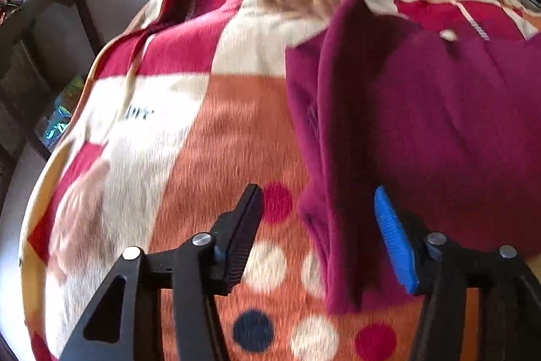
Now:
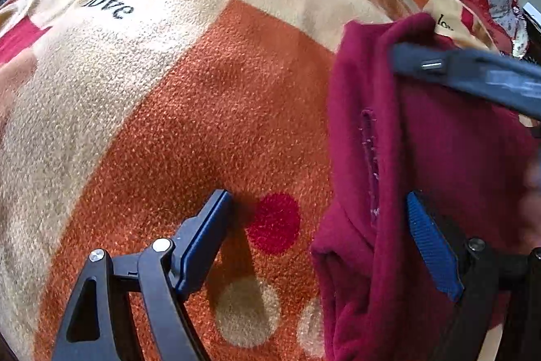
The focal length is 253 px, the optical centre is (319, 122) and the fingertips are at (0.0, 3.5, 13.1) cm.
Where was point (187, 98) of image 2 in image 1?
[201, 148]
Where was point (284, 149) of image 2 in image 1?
[270, 154]
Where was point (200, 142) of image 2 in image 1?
[215, 169]
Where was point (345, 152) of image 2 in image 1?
[303, 142]
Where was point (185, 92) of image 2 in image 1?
[199, 145]
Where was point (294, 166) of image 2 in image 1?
[280, 162]
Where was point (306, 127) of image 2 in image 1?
[282, 135]
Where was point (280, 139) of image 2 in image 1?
[266, 149]
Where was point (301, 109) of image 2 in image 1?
[275, 125]
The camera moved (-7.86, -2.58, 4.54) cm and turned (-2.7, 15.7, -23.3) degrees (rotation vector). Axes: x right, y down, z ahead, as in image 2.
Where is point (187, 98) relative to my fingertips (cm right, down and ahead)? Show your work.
In image 1: (201, 148)
Lens distortion: large, but it has little effect on this depth
Without the rotation = (201, 148) rotated by (2.7, -15.7, 23.3) degrees = (105, 66)
Parallax in x = 105 - 187 = -82 px
Pixels from centre = 105 - 319 = -214 px
Depth = (focal length × move right - pixels from centre × move ahead) / parallax = (253 × (-7.86) - (-214) × 4.54) / (-82) = (-1988.58 - (-971.56)) / (-82) = -1017.02 / (-82) = 12.4 cm
Right of the camera ≈ -7.1 cm
Down from the camera ≈ -1.3 cm
From the fingertips = (right, down, depth) - fingertips = (-7.1, -1.3, 12.4) - (0.0, 3.5, 13.1) = (-7.1, -4.8, -0.7) cm
Between the fingers? no
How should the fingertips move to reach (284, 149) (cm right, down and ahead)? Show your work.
In image 1: (270, 154)
Lens distortion: small
Without the rotation = (270, 154) rotated by (2.7, -15.7, 23.3) degrees = (187, 106)
Parallax in x = 187 - 284 = -97 px
Pixels from centre = 187 - 319 = -132 px
Depth = (focal length × move right - pixels from centre × move ahead) / parallax = (253 × (-7.86) - (-132) × 4.54) / (-97) = (-1988.58 - (-599.28)) / (-97) = -1389.3 / (-97) = 14.3 cm
Right of the camera = (x - centre x) × depth / focal length = (284 - 319) × 14.3 / 253 = -2.0 cm
Down from the camera = (y - centre y) × depth / focal length = (149 - 122) × 14.3 / 253 = 1.5 cm
From the fingertips = (right, down, depth) - fingertips = (-2.0, 1.5, 14.3) - (0.0, 3.5, 13.1) = (-2.0, -2.0, 1.2) cm
Between the fingers? no
